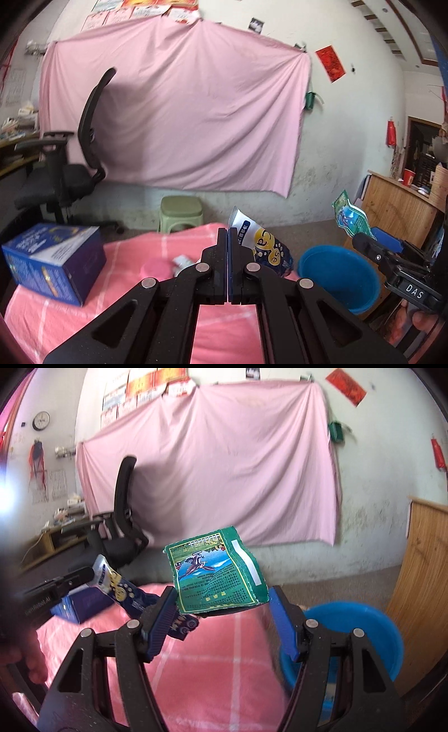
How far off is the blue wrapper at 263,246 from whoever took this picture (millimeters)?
132
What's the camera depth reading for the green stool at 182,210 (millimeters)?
884
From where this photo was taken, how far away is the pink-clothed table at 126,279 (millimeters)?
213
